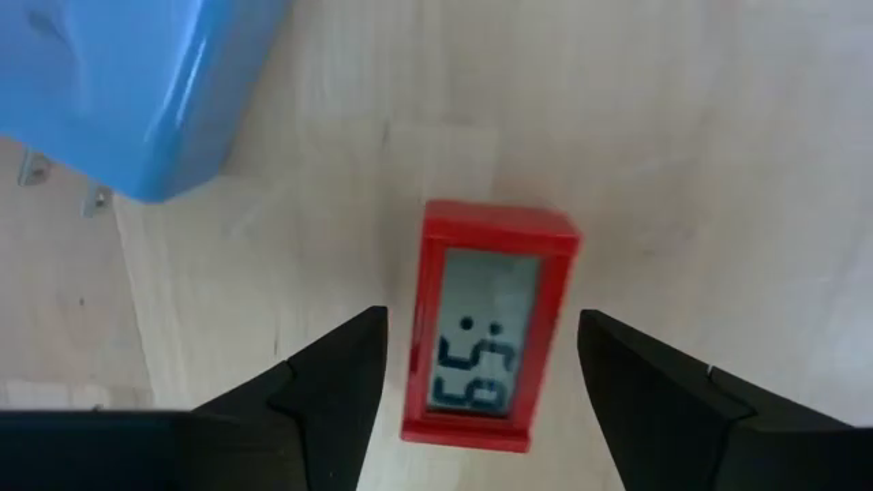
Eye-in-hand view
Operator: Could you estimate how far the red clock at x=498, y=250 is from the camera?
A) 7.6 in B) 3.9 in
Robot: B
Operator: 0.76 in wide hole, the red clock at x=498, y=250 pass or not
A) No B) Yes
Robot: A
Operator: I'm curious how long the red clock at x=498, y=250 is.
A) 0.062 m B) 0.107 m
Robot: A
